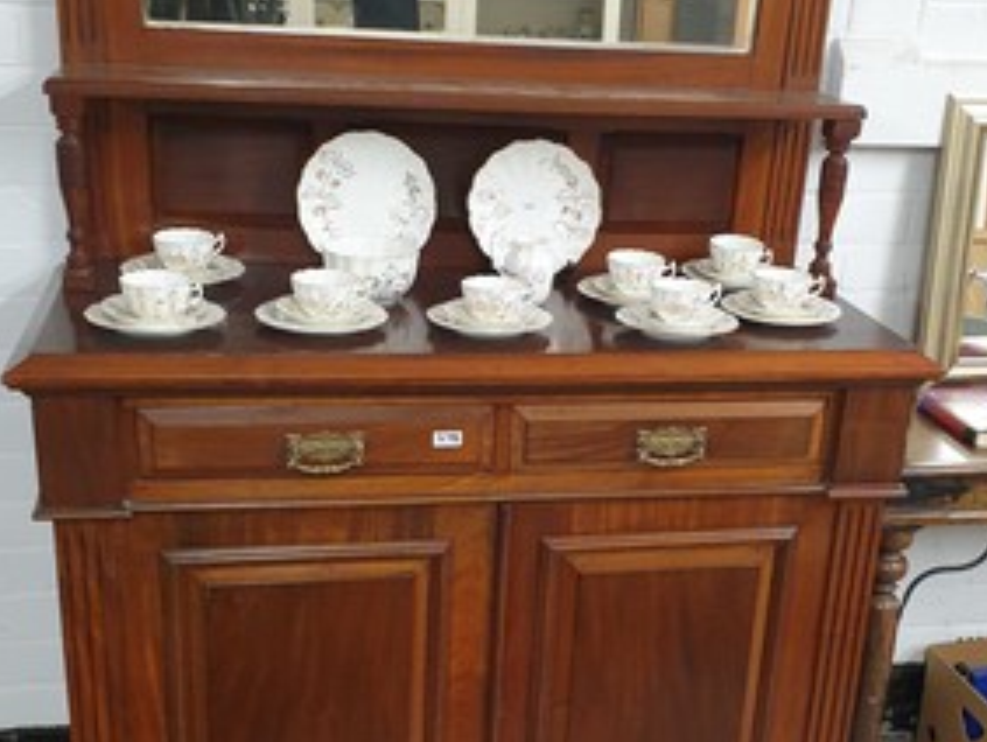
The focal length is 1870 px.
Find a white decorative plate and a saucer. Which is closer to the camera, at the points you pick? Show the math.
White decorative plate: at (365, 190), depth ~ 251.8 cm
Saucer: at (152, 330), depth ~ 221.8 cm
Compare the depths: 221.8 < 251.8
Closer: saucer
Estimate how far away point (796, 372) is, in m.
2.303
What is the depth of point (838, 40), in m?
2.656
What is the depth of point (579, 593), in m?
2.366
